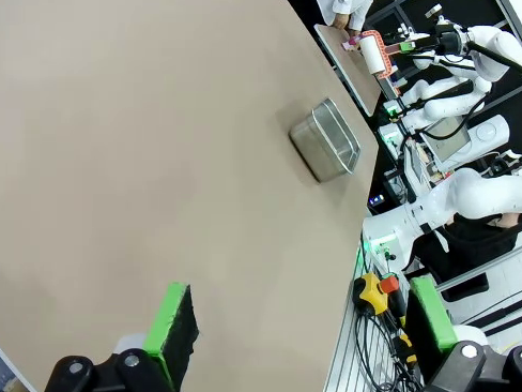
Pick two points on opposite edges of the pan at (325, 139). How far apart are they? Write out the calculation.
Physical span ≈ 11.1 cm
Opposite edges: (308, 114), (345, 174)
Span in pixels = sqrt((345 - 308)^2 + (174 - 114)^2) = 70 px
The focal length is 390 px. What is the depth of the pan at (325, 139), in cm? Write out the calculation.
Distance from the camera = focal length * physical span / span in pixels = 390 * 11.1 / 70 = 61.8 cm
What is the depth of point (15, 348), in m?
0.163
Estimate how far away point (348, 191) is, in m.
0.755
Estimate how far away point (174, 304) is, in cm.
12.3
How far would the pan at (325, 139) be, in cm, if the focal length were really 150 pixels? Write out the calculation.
Distance from the camera = focal length * physical span / span in pixels = 150 * 11.1 / 70 = 23.8 cm
